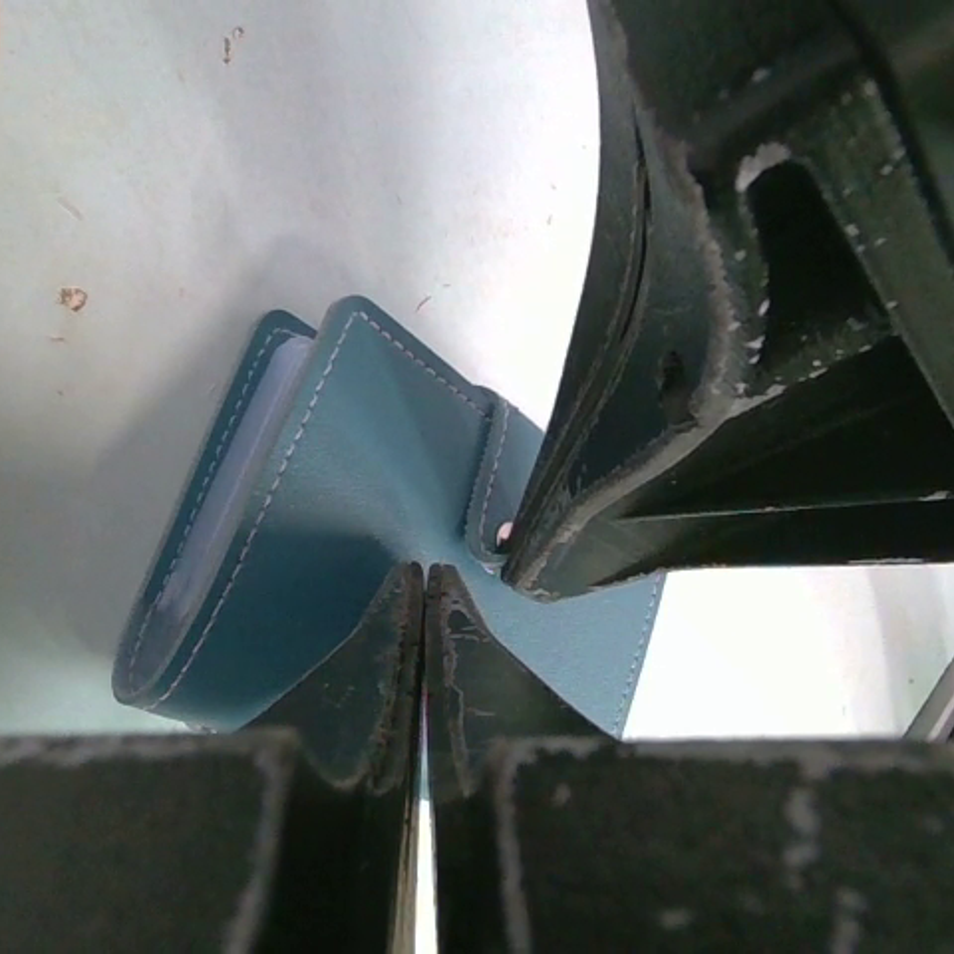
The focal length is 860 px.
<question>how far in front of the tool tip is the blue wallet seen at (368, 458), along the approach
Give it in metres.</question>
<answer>0.015 metres</answer>
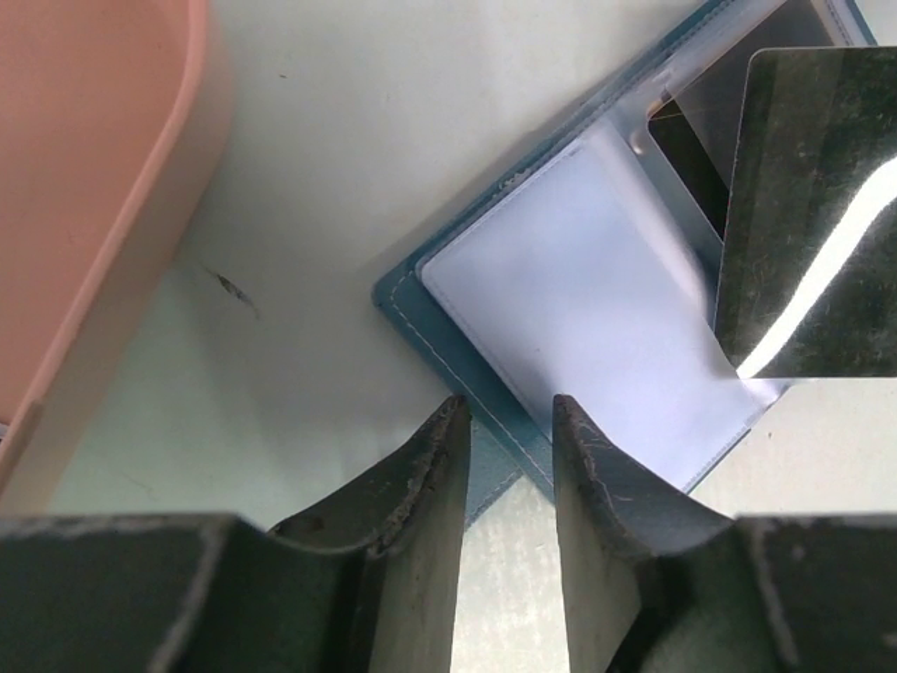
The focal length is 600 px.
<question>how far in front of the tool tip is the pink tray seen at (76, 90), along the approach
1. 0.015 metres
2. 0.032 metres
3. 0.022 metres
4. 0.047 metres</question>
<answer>2</answer>
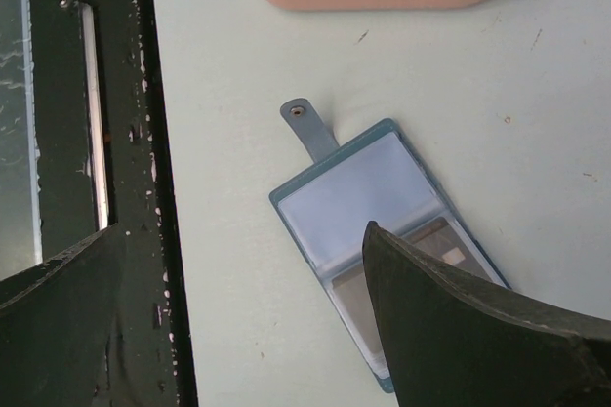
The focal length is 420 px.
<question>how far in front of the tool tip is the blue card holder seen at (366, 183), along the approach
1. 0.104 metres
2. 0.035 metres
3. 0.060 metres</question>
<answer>1</answer>
